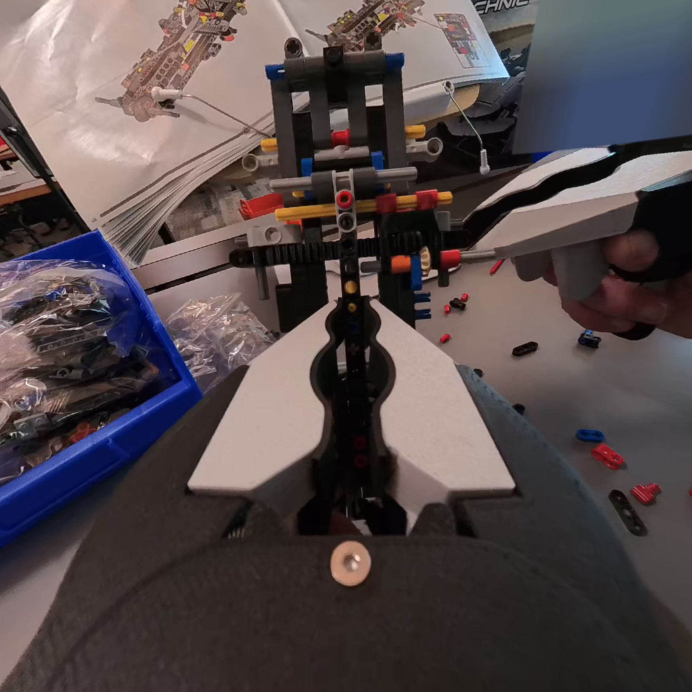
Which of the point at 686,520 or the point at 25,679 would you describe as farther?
the point at 686,520

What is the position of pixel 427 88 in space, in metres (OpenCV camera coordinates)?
(0.079, -0.250, 0.307)

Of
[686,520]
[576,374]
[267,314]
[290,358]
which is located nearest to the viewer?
[290,358]

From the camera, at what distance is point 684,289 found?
176mm

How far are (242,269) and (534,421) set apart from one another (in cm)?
41.6

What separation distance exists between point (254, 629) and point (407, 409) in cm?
5.0

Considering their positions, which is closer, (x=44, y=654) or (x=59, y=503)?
(x=44, y=654)

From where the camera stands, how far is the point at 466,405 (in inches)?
3.20

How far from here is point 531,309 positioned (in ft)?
1.06

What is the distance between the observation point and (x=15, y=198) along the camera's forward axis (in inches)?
50.47

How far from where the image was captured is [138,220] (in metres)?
0.26

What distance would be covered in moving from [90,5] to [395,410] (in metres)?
0.39

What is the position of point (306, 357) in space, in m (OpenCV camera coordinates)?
(-0.012, 0.003, 0.098)

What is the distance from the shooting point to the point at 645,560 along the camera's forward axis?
0.17 meters

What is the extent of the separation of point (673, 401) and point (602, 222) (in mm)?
191

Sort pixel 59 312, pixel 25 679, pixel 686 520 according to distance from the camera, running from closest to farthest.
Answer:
pixel 25 679 → pixel 686 520 → pixel 59 312

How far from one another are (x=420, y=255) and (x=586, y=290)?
0.10 m

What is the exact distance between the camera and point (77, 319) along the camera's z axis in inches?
9.36

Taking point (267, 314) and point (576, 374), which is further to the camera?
point (267, 314)

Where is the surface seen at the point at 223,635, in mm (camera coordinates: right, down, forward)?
(-16, 37, 44)

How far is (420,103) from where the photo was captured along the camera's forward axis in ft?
1.00

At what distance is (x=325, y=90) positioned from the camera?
133mm
